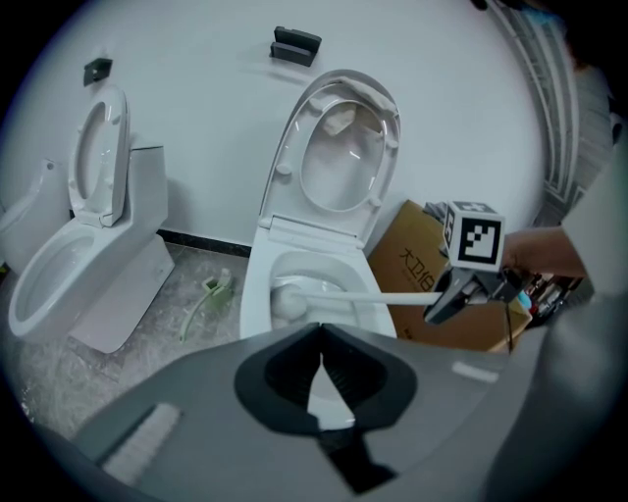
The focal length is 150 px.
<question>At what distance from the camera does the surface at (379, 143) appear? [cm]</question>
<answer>roughly 38.0 cm</answer>
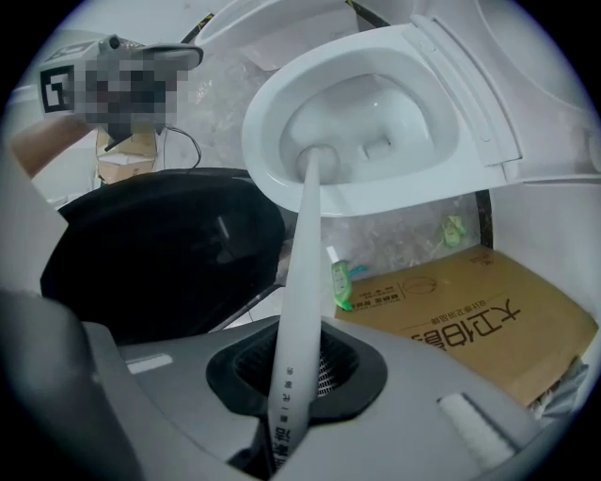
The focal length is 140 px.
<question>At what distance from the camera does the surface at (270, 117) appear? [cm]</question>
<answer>roughly 23.0 cm</answer>
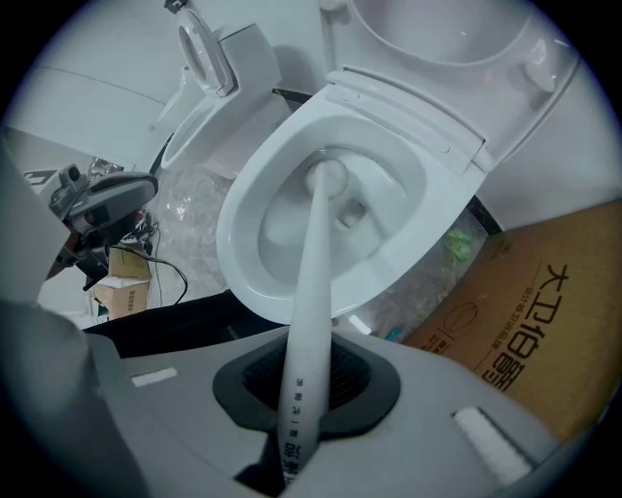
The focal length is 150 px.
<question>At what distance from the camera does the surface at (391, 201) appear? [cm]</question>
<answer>roughly 32.7 cm</answer>
